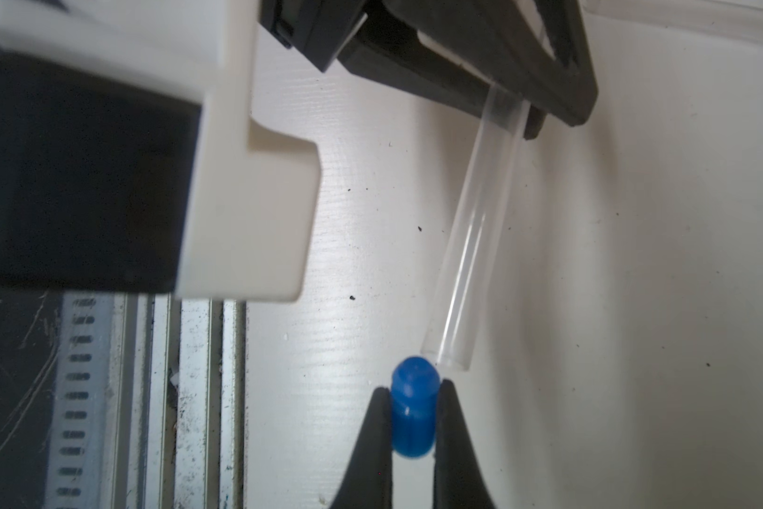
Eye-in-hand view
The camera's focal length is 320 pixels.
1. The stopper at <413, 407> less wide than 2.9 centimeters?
yes
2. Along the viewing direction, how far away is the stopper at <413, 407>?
~8.5 centimeters
